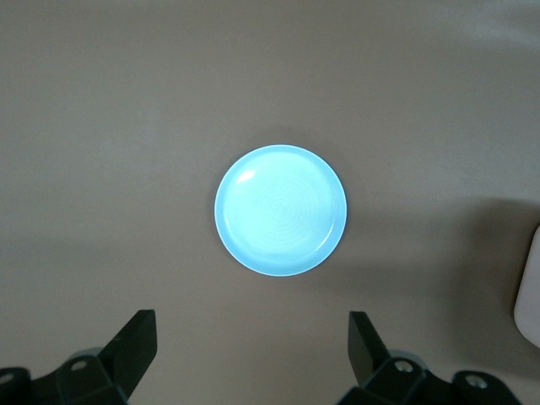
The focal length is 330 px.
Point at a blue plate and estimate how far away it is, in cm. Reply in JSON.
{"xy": [279, 209], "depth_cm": 47.3}
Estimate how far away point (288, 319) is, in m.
0.488
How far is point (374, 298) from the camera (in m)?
0.485
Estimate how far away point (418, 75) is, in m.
0.462
